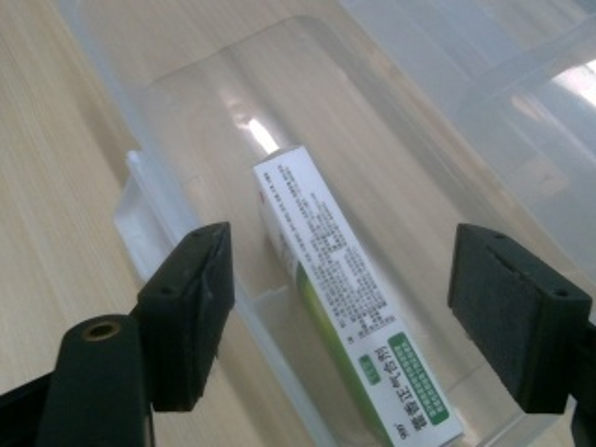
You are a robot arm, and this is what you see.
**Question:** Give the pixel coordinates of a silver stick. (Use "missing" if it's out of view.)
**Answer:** missing

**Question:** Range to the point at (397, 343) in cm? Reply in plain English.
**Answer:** It's 16.1 cm away.

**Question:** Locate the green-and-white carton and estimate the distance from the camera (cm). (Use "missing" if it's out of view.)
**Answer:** (349, 298), 16.7 cm

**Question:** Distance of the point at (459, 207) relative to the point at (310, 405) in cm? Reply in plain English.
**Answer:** 19.3 cm

